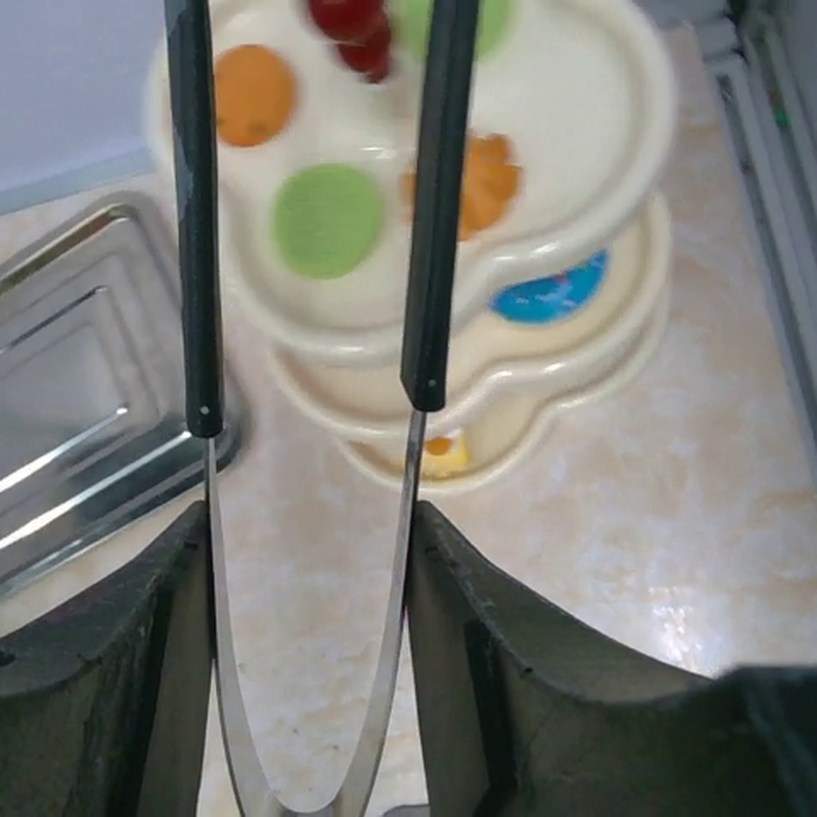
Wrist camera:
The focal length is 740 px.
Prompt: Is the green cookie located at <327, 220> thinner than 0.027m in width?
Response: No

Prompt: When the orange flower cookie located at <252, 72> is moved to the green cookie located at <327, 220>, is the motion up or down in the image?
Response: Down

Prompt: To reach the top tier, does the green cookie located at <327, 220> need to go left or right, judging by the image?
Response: Right

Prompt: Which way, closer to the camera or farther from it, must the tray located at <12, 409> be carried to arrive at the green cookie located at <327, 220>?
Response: Closer

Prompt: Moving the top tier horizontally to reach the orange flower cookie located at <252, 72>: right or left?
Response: Left

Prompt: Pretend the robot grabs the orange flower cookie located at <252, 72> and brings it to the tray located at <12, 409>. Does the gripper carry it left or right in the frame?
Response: Left

